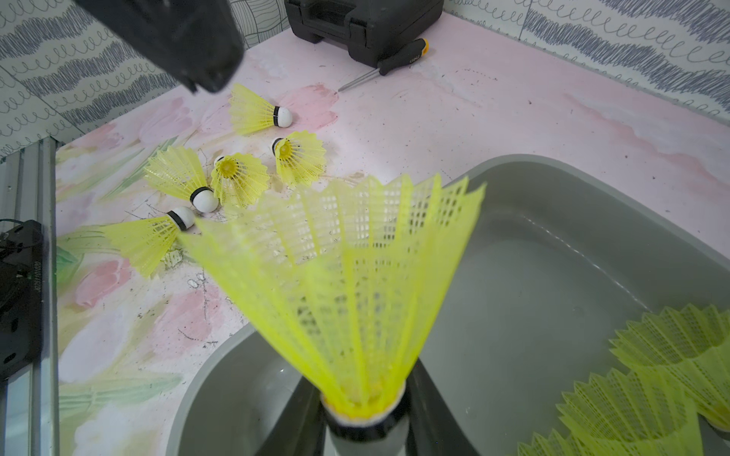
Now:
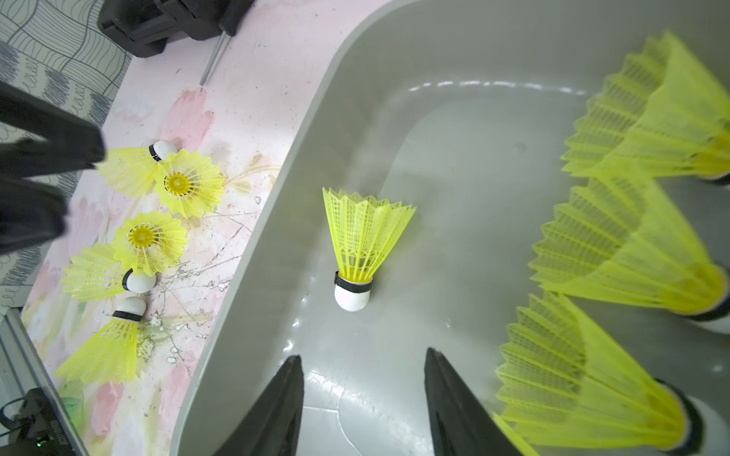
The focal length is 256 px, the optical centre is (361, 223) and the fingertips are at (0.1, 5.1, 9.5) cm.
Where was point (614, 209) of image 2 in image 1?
[639, 405]
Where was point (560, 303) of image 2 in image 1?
[578, 451]
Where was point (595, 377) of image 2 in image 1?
out of view
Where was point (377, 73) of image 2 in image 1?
[499, 189]
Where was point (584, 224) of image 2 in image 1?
[610, 401]
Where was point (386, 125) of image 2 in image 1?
[480, 226]
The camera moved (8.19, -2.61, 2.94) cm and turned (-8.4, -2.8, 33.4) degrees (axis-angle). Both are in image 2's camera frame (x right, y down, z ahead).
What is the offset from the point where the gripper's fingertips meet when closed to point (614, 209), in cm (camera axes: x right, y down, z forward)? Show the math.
Same point in image 1: (639, 405)
Lens distortion: small
Without the rotation = (639, 405) rotated by (8.4, 2.8, -33.4) degrees = (701, 182)
Disparity in x = 701 - 614 = 87 px
Pixels from centre = 701 - 361 = 340 px
Depth = (focal length · move right - pixels from centre · move ahead) / disparity = (256 · 8.19 - 340 · 2.94) / 87 = (2096.64 - 999.6) / 87 = 1097.04 / 87 = 12.6 cm
Right of the camera = (x - centre x) · depth / focal length = (614 - 361) · 12.6 / 256 = 12.5 cm
Down from the camera = (y - centre y) · depth / focal length = (209 - 223) · 12.6 / 256 = -0.7 cm
From the fingertips = (right, down, depth) - fingertips = (12.5, -0.7, 12.6) - (0.1, 5.1, 9.5) = (12.4, -5.8, 3.1) cm
Between the fingers? no
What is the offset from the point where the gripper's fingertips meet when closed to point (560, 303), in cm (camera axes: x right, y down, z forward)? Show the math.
Same point in image 1: (578, 451)
Lens distortion: small
Without the rotation = (578, 451) rotated by (8.4, 2.8, -33.4) degrees = (661, 253)
Disparity in x = 661 - 560 = 101 px
Pixels from centre = 661 - 361 = 300 px
Depth = (focal length · move right - pixels from centre · move ahead) / disparity = (256 · 8.19 - 300 · 2.94) / 101 = (2096.64 - 882) / 101 = 1214.64 / 101 = 12.0 cm
Right of the camera ≈ 9.4 cm
Down from the camera ≈ 3.6 cm
From the fingertips = (right, down, depth) - fingertips = (9.4, 3.6, 12.0) - (0.1, 5.1, 9.5) = (9.3, -1.5, 2.5) cm
Between the fingers? no
